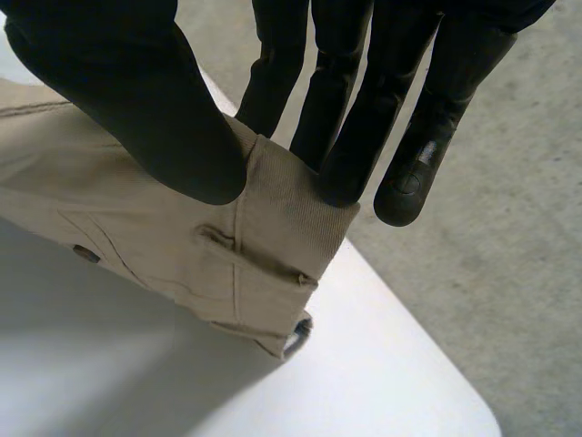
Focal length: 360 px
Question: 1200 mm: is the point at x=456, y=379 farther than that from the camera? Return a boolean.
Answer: false

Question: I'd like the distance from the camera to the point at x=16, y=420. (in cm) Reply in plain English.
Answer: From the viewpoint of this photo, the point at x=16, y=420 is 22.4 cm away.

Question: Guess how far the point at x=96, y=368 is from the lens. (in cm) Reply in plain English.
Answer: From the lens, the point at x=96, y=368 is about 27.5 cm away.

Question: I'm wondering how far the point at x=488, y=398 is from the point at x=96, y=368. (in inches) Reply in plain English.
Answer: The real-world distance between the point at x=96, y=368 and the point at x=488, y=398 is approximately 27.5 in.

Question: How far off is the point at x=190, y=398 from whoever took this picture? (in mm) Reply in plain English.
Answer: Seen from the camera, the point at x=190, y=398 lies at a depth of 308 mm.

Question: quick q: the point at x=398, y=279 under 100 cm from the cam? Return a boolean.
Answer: true

